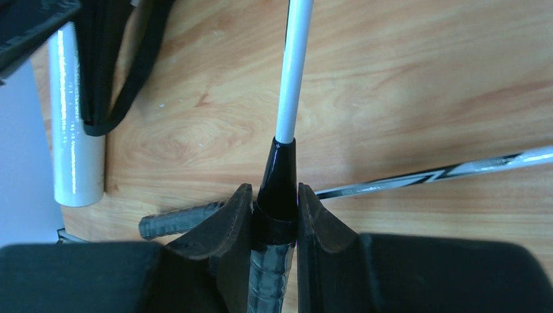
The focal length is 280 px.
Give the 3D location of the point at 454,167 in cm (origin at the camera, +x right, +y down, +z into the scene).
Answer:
(9.0, 0.6, 13.8)

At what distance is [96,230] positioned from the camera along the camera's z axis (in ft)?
1.705

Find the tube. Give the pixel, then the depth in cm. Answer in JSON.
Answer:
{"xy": [74, 130], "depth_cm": 38.3}

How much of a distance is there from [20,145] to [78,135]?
0.405m

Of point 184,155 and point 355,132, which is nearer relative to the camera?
point 355,132

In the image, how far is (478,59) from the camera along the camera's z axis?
0.440 ft

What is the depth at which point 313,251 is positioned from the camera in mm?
67

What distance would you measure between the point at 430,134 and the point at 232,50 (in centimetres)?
16.5

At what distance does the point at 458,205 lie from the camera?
14.8 centimetres

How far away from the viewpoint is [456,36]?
0.453ft

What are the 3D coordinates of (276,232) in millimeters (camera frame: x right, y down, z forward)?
(1, 34, 122)

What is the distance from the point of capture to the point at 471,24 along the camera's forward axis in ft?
0.439

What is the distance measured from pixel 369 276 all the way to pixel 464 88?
141 mm

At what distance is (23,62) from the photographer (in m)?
0.205

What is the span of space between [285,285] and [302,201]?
0.165ft

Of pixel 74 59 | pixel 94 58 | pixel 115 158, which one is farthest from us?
pixel 115 158

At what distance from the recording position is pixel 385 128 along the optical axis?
166 mm

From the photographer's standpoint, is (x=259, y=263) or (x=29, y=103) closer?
(x=259, y=263)
